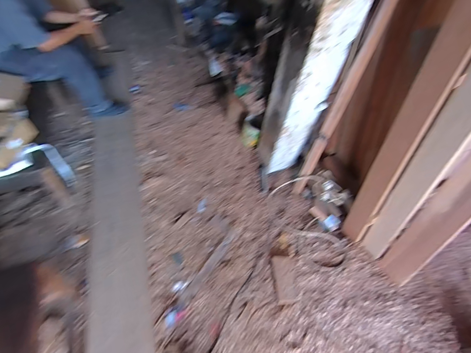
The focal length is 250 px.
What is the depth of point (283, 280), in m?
1.265
